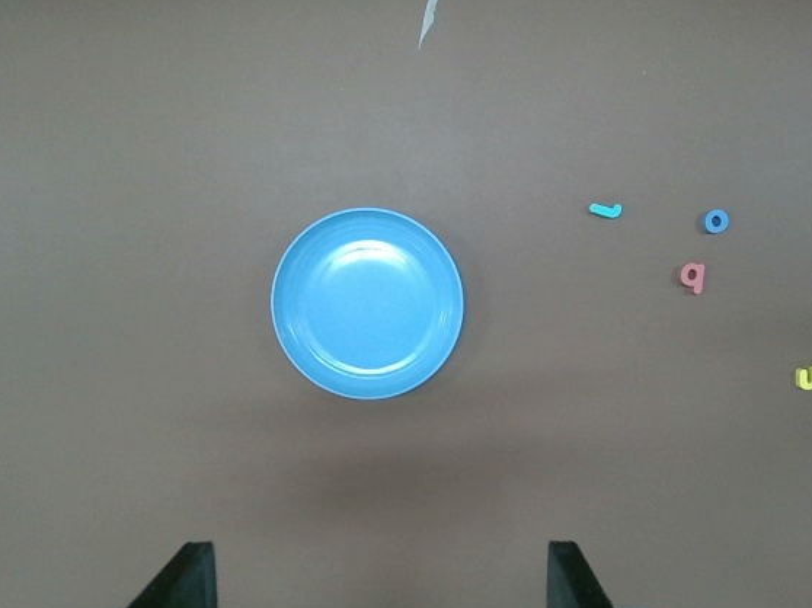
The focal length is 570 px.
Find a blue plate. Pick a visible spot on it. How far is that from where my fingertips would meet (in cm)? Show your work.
Where the fingertips would meet: at (383, 554), depth ~ 16.4 cm
Blue plate: at (367, 304), depth ~ 59.8 cm
Forward = object depth - fingertip depth = 59.8 - 16.4 = 43.4 cm
Right of the fingertips ~ -4.4 cm
Down from the fingertips ~ -10.1 cm
Straight-line distance = sqrt(forward**2 + right**2 + down**2) = sqrt(43.4**2 + (-4.4)**2 + (-10.1)**2) = 44.8 cm
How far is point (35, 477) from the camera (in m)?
0.623
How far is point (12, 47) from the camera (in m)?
0.556
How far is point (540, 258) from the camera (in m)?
0.602
